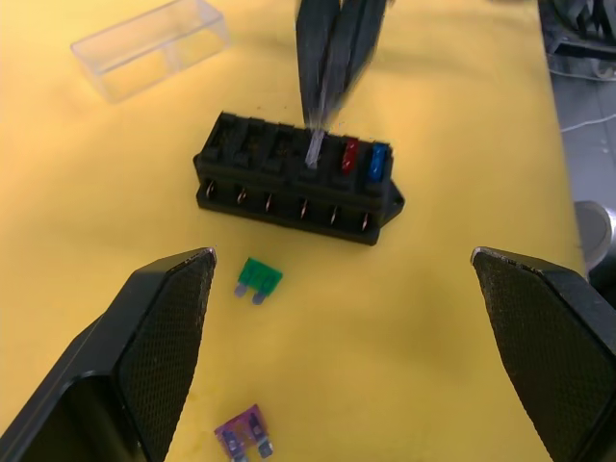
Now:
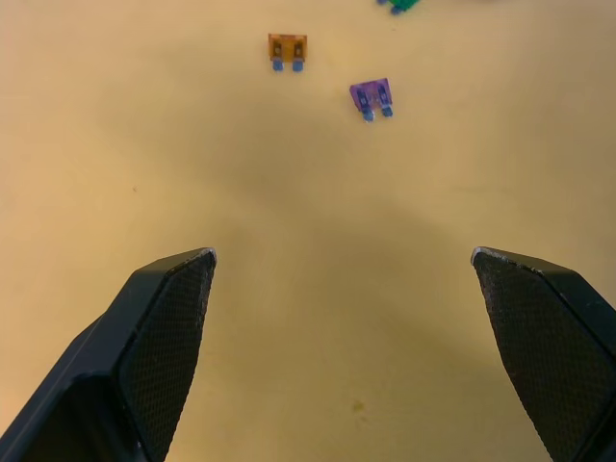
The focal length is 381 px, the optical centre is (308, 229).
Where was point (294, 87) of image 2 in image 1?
hidden
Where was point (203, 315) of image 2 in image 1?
on the gripper
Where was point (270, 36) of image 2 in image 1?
hidden
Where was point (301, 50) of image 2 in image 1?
hidden
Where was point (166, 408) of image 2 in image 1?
on the gripper
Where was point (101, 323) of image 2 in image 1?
on the gripper
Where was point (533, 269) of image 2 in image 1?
on the gripper
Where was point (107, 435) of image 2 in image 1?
on the gripper
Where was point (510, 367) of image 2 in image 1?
on the gripper
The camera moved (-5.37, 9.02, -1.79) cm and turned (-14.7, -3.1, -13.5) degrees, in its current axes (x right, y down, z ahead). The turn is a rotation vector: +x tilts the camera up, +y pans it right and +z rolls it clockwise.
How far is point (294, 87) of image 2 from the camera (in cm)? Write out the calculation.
Same point in image 1: hidden, so can't triangulate
Depth by eye ≈ 18.1 cm
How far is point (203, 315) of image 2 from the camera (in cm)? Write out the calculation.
Same point in image 1: it moves with the camera, so can't triangulate
Depth by eye ≈ 9.6 cm
